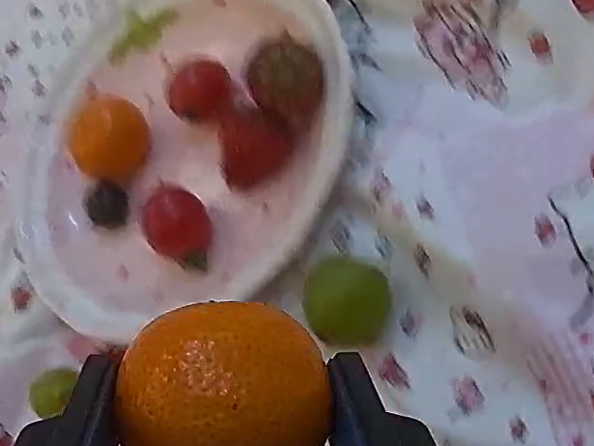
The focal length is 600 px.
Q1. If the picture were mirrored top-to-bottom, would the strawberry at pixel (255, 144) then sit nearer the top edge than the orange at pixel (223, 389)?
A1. no

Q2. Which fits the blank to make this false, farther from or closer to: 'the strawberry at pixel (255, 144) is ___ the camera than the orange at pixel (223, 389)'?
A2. closer to

